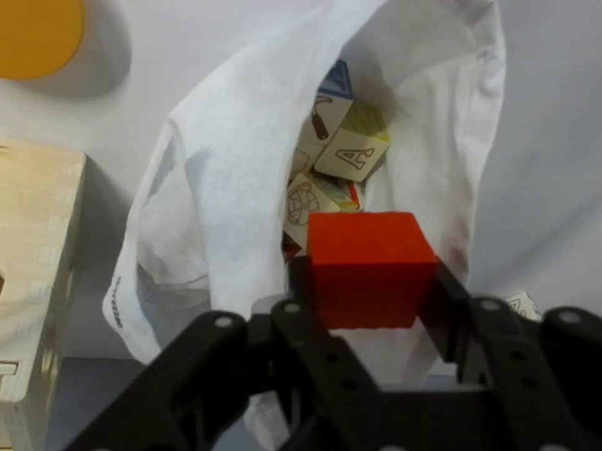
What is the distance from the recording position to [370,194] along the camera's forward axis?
261 mm

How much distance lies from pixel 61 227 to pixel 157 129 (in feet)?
0.238

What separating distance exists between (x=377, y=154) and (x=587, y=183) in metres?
0.181

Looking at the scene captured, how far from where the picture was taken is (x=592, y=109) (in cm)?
27.3

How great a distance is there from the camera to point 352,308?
15.9 centimetres

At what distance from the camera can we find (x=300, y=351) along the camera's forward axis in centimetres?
9.9

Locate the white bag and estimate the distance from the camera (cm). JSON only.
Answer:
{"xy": [241, 187], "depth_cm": 16.3}

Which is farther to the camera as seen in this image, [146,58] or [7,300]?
[146,58]

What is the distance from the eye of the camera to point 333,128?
0.731 feet

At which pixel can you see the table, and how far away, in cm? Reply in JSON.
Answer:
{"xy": [586, 113], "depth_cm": 27.5}

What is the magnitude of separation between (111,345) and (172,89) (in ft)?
1.054

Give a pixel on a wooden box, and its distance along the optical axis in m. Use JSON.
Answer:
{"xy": [22, 187], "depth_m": 0.230}

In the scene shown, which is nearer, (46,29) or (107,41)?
(46,29)

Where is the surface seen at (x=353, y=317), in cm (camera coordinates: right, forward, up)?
(1.8, 16.2, -3.2)

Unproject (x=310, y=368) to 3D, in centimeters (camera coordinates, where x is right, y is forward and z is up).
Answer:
(0.2, 9.3, -2.9)

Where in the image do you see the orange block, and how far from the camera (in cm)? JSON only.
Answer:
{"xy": [373, 269], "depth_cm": 14.8}

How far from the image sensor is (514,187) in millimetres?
323

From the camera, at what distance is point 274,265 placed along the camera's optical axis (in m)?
0.184

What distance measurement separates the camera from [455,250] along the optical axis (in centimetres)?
18.5

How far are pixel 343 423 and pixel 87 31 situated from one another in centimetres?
20.6

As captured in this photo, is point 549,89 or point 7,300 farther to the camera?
point 549,89
